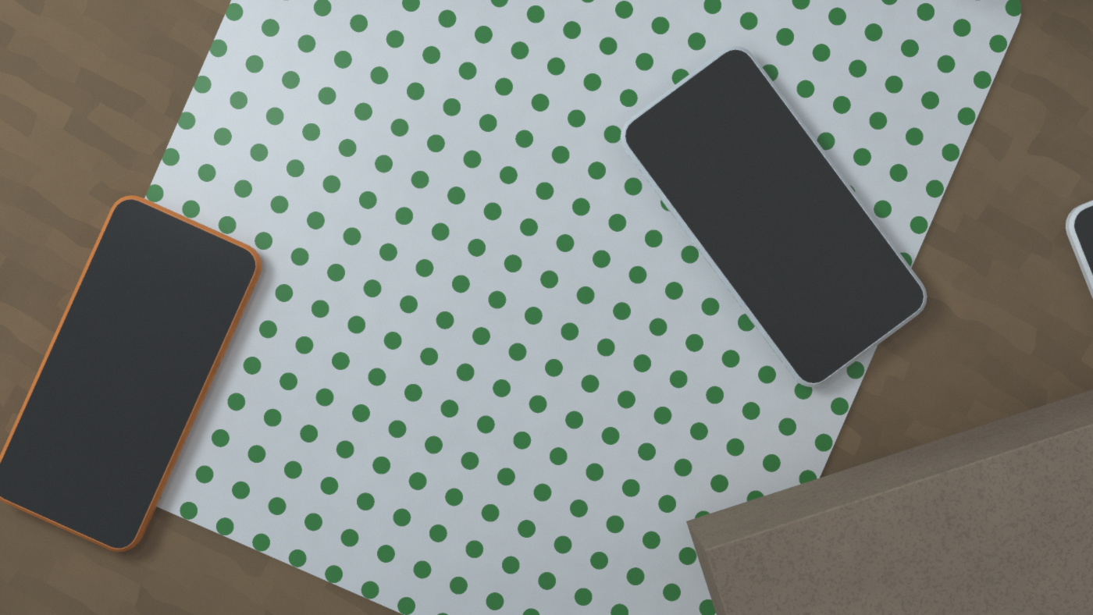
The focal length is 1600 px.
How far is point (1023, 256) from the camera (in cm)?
76.0
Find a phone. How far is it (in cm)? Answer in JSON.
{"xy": [126, 373], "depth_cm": 75.0}
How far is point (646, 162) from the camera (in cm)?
75.0
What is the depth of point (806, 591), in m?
0.668
